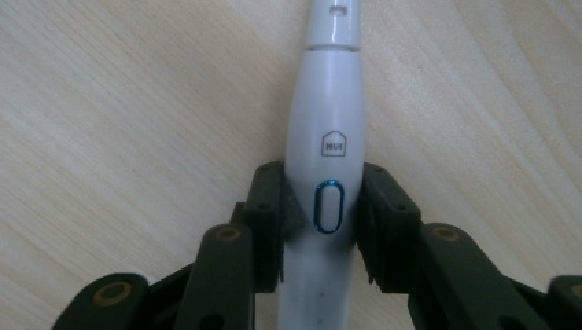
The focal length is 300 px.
<question>Range to the point at 401,314 in metres? Format: JSON</question>
<answer>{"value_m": 0.131}</answer>
<question>Tell me the distance between the camera and the point at 44,116. (in metres) Format: JSON</question>
<answer>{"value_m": 0.109}</answer>
<question>What distance separates the point at 275,125 from the camera in metres? Format: JSON</question>
<answer>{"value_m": 0.109}</answer>
<question>Could you figure out which of the point at 461,127 and the point at 295,123 is farther away? Format: JSON</question>
<answer>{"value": "point at 461,127"}</answer>
<question>Tell me the distance from the viewpoint to the point at 122,253. (in metres) Format: JSON</question>
<answer>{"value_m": 0.125}</answer>
<question>Could you check if the point at 84,151 is closer to the camera than 0.046 m? Format: JSON</question>
<answer>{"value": false}</answer>
<question>Between the point at 275,125 and the point at 295,123, how far is it in metres? Format: JSON</question>
<answer>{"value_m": 0.028}</answer>
